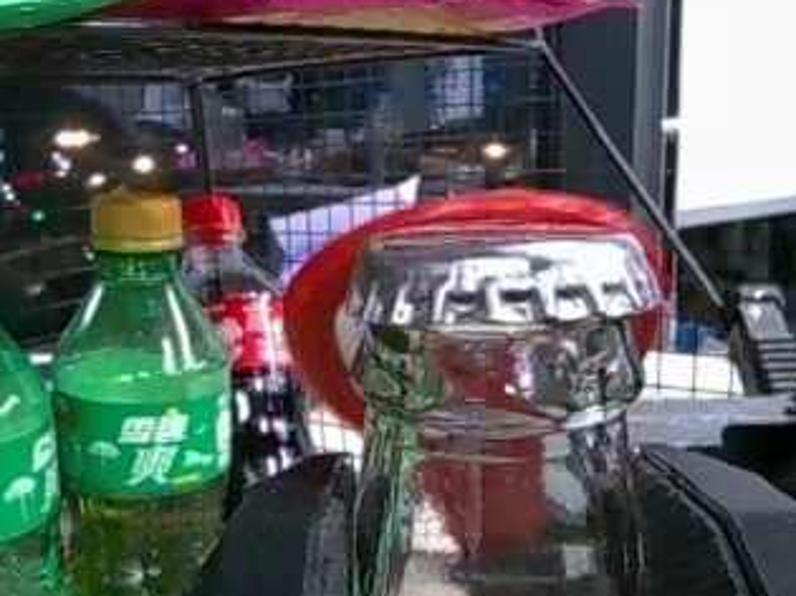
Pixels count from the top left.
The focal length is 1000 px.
Operator: Longest side of the metal cap at (468, 279) — how long in cm? Just the number.
Robot: 2.7
